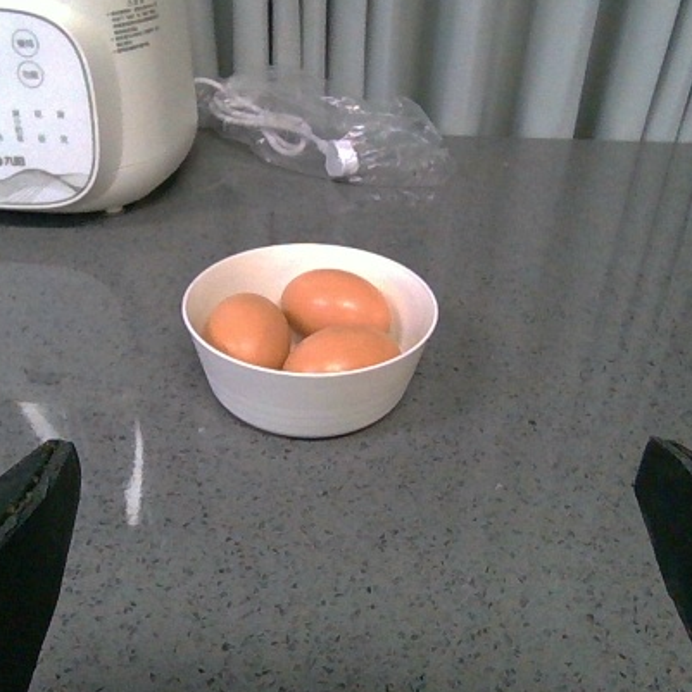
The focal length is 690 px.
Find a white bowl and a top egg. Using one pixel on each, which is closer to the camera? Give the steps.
White bowl: at (290, 404), depth ≈ 28.7 cm
Top egg: at (325, 297), depth ≈ 34.3 cm
Compare the depths: 28.7 < 34.3
Closer to the camera: white bowl
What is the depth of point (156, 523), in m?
0.267
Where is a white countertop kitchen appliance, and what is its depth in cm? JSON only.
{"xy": [33, 59], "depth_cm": 42.8}
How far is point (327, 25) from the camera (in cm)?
67.5
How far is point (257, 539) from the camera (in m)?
0.262
